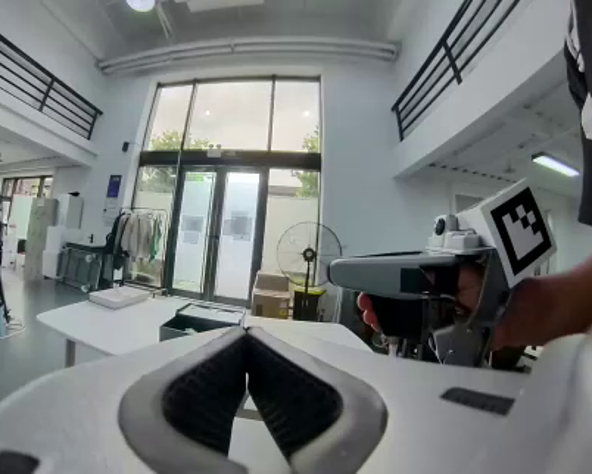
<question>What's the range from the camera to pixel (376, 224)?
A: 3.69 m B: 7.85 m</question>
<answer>A: 3.69 m</answer>
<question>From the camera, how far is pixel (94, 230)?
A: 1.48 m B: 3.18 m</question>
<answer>B: 3.18 m</answer>
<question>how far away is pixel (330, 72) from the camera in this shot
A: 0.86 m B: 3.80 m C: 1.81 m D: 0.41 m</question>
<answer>B: 3.80 m</answer>
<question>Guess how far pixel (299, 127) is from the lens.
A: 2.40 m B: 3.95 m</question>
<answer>B: 3.95 m</answer>
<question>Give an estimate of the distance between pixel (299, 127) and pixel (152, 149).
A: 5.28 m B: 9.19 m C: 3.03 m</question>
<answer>C: 3.03 m</answer>
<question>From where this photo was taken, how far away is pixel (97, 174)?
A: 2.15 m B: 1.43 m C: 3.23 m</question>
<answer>C: 3.23 m</answer>
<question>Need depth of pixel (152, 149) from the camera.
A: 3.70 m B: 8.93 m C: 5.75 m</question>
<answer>A: 3.70 m</answer>
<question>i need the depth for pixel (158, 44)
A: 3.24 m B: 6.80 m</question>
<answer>A: 3.24 m</answer>
